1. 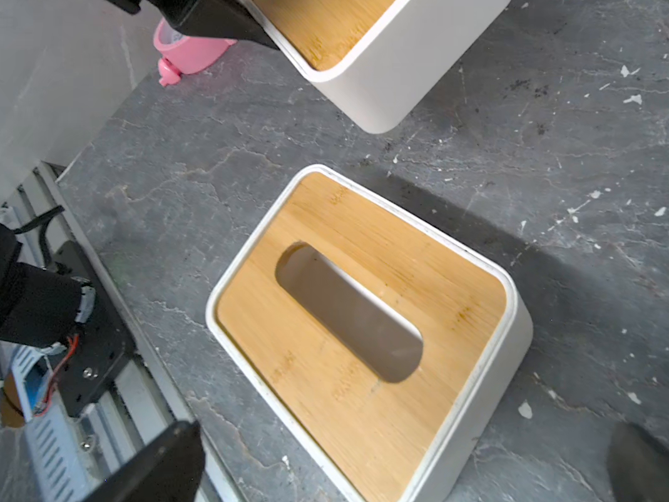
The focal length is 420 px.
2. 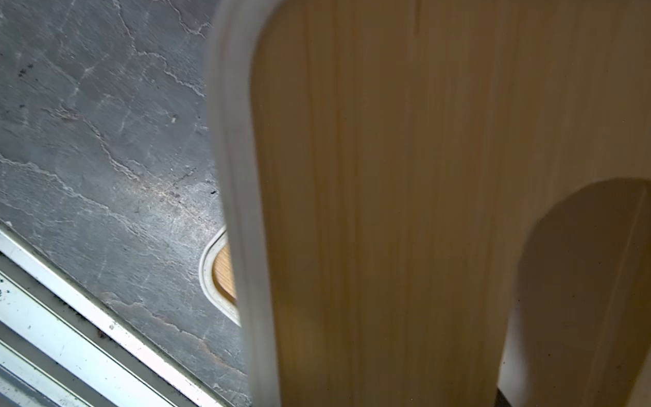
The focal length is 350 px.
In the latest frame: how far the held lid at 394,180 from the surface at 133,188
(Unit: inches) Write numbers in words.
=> Eight inches
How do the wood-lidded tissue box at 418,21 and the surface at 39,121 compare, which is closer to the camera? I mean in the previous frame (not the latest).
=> The wood-lidded tissue box at 418,21
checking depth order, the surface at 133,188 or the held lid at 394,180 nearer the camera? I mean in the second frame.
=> The held lid at 394,180
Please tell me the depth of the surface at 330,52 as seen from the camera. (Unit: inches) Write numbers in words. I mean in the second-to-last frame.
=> Eight inches
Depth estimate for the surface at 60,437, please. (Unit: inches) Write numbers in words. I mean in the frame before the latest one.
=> Seventeen inches
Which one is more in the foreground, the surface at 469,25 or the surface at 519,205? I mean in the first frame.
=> The surface at 469,25
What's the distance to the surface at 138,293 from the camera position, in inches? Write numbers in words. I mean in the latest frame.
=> Nine inches
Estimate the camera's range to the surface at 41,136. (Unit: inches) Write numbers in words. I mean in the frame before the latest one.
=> Twenty-six inches
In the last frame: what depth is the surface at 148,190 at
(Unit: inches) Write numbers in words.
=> Nine inches
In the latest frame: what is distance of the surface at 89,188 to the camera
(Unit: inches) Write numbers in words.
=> Nine inches
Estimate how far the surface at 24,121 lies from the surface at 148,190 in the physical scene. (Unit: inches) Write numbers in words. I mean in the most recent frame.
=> Three inches
